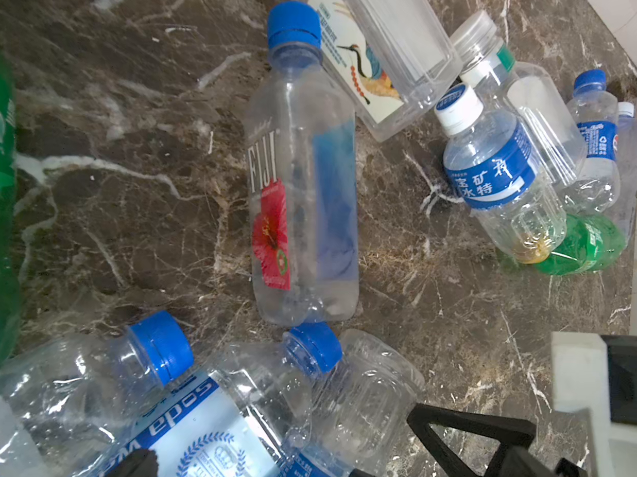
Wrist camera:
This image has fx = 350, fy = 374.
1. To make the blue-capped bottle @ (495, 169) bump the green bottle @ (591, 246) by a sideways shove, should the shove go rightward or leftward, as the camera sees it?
rightward
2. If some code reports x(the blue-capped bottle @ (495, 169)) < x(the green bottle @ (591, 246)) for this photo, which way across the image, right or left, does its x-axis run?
right
